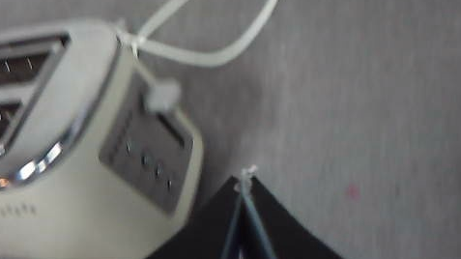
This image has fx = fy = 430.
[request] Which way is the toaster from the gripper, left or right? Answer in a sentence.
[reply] For the toaster, it's left.
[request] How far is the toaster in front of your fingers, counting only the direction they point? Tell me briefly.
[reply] 12.6 cm from the fingertips.
